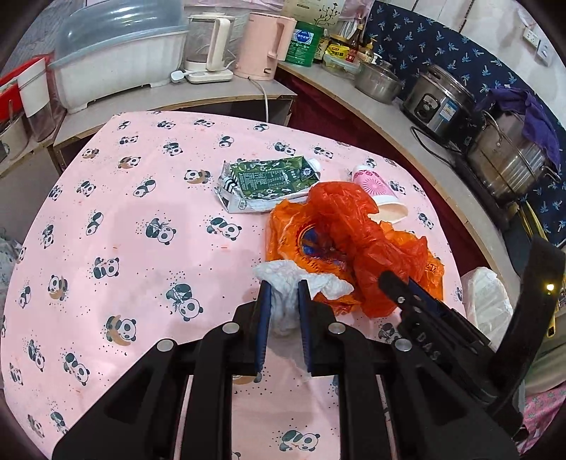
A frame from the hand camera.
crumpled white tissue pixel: 286,279
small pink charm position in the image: not in view
